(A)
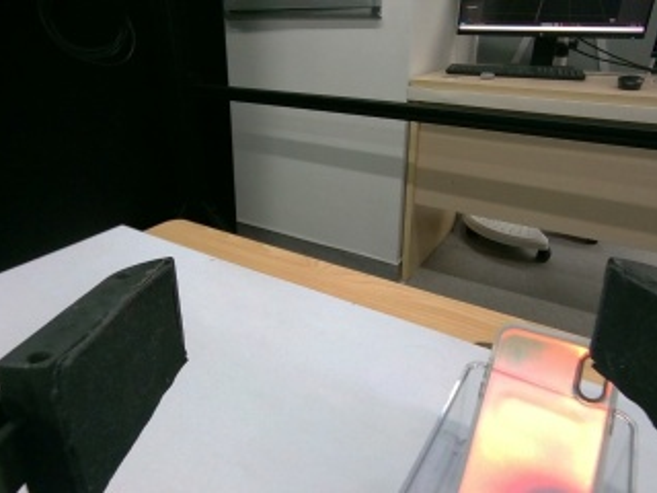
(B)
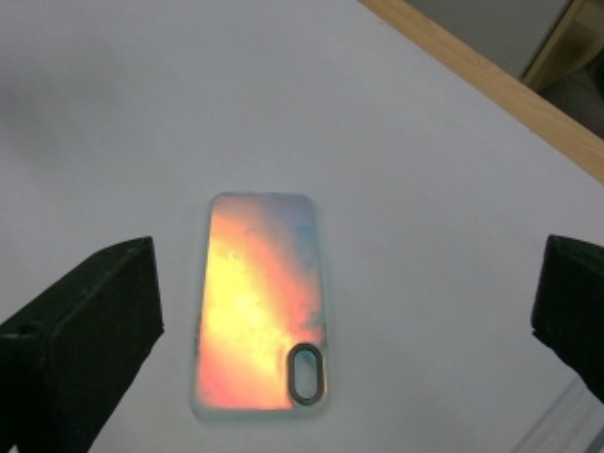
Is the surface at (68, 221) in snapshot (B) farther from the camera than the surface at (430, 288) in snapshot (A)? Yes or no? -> no
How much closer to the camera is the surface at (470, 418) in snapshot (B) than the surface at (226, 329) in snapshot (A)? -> 0.23m
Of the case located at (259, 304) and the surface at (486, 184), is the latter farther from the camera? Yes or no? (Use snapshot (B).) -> yes
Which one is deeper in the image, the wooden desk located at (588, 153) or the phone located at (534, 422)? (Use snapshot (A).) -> the wooden desk
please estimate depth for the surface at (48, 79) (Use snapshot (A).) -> about 1.33m
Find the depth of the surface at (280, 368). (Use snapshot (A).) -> about 0.40m
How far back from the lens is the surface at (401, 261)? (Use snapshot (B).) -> about 0.28m
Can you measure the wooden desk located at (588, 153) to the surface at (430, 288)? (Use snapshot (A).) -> about 0.72m
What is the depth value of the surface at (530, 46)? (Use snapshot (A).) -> about 1.84m
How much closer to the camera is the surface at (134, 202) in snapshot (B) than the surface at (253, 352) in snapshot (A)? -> 0.14m
